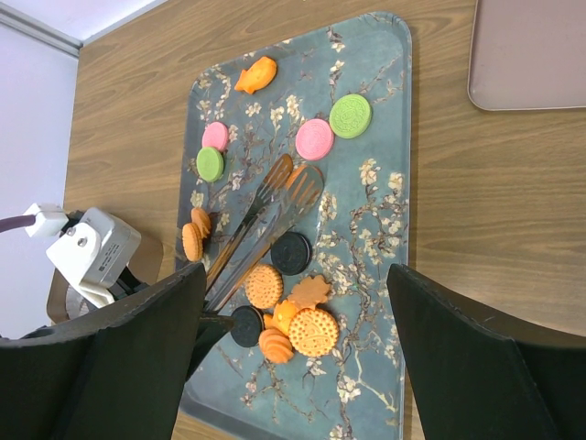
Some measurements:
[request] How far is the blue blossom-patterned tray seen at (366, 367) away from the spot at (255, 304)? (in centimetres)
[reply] They're about 13.4 cm apart.
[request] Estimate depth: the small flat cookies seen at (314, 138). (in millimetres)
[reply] 381 mm.
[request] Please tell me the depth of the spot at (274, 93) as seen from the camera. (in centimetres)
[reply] 42.3 cm from the camera.
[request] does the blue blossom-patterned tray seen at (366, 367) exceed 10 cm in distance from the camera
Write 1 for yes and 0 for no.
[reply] 1
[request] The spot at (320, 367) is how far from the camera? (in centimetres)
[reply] The camera is 35.8 cm from the spot at (320, 367).
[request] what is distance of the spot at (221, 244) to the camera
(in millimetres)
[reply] 447 mm, roughly.
